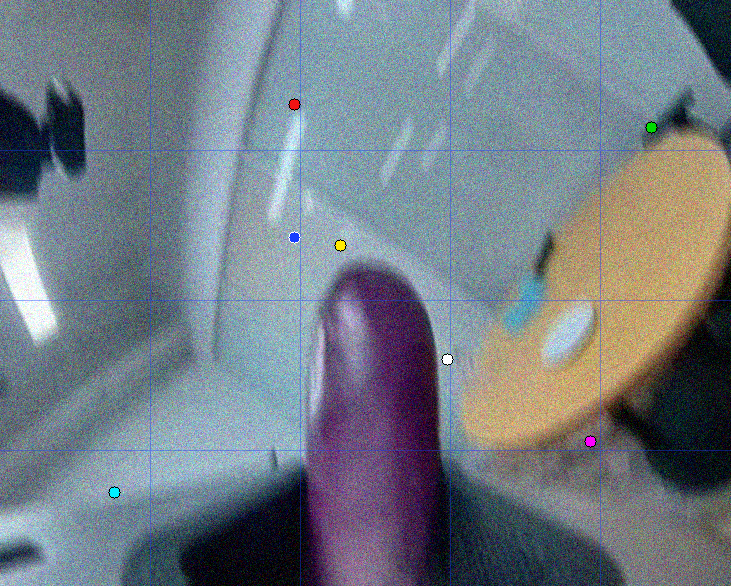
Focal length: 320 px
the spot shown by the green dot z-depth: 0.80m
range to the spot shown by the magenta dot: 1.18m
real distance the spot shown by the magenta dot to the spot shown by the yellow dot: 1.61m
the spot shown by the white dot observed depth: 0.88m
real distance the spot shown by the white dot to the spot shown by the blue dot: 1.29m
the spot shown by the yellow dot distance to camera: 1.75m
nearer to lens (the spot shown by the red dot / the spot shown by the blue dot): the spot shown by the red dot
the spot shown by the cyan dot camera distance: 1.93m
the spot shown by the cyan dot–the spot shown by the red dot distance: 3.09m
